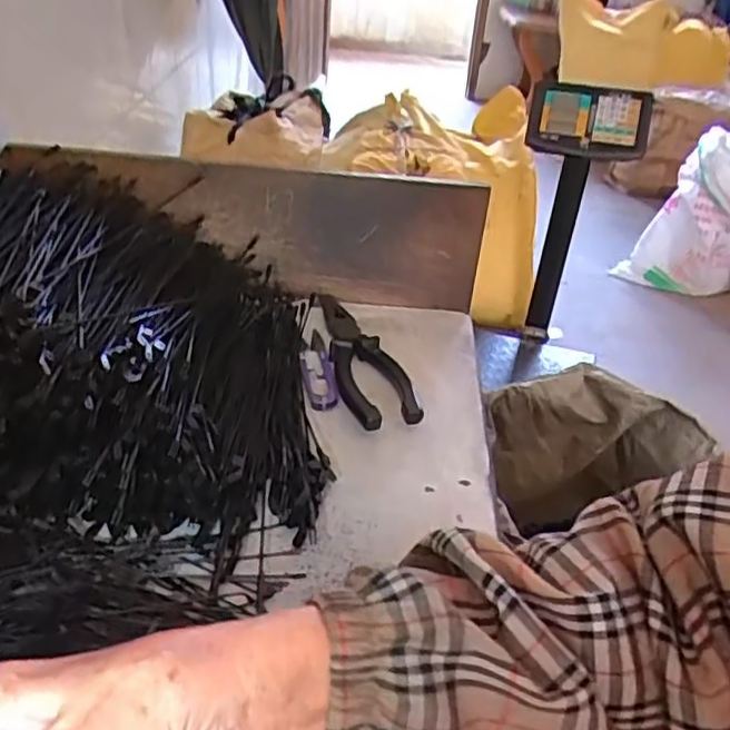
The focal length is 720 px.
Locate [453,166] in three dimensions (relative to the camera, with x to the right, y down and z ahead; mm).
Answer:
(190, -426, 1539)

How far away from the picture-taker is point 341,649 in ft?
0.833

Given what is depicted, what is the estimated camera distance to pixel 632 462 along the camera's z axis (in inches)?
32.67

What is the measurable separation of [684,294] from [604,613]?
94.35 inches

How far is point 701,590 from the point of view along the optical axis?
0.287 meters

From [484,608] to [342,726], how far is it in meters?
0.070

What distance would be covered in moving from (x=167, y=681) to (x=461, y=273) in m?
0.447

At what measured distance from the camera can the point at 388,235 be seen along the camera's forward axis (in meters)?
0.601

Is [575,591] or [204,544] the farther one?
[204,544]

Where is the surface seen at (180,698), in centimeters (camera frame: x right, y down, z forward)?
(-5.8, 10.5, 22.5)

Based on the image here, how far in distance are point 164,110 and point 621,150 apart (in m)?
1.406

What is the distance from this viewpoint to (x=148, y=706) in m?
0.220

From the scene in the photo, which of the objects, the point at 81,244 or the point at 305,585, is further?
the point at 81,244

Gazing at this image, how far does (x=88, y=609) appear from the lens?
0.348 m

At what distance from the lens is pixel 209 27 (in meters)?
2.661

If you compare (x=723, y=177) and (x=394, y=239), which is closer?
(x=394, y=239)

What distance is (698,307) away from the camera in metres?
2.406

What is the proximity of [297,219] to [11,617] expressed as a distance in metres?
0.366

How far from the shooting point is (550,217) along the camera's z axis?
185.8 cm

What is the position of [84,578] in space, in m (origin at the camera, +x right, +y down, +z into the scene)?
(-0.143, 0.108, 0.364)

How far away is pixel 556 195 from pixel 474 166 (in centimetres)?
35.8

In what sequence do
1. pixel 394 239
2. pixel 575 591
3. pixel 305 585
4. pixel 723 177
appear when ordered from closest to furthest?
pixel 575 591, pixel 305 585, pixel 394 239, pixel 723 177

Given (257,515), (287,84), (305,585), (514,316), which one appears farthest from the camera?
(514,316)
